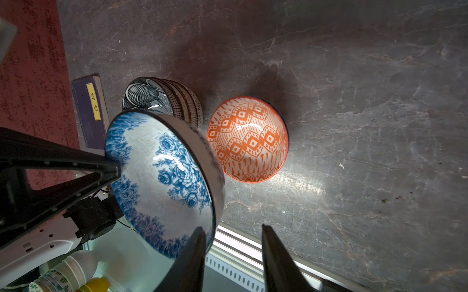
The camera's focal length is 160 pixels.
Should the end effector go left or right so it's aligned with the blue-white floral bowl at pixel x=168, y=187? Answer: Left.
Fingertips: closer than 400 millimetres to the orange geometric bowl at pixel x=247, y=132? Return a boolean. Answer: True
Please report the distance between the lens and the blue-white floral bowl at pixel x=168, y=187. No need to be exact. Say it as you would aloud. Answer: One hundred seventy-six millimetres.
